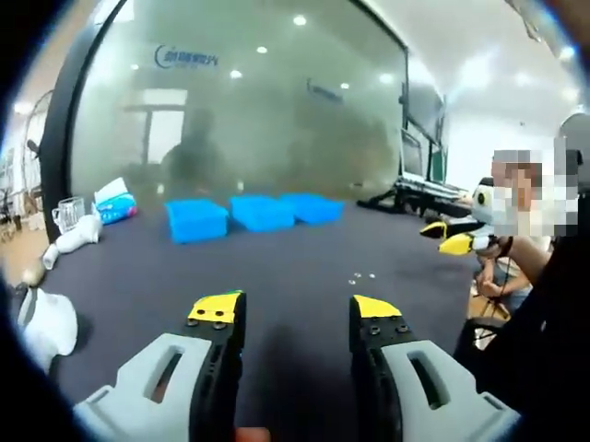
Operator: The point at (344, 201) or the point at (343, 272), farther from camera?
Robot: The point at (344, 201) is farther.
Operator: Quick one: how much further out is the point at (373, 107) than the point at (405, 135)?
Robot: Depth difference is 0.233 m.
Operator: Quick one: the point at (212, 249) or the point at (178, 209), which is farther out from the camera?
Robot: The point at (178, 209), I'd say.
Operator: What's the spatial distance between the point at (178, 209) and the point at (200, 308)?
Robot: 0.418 m
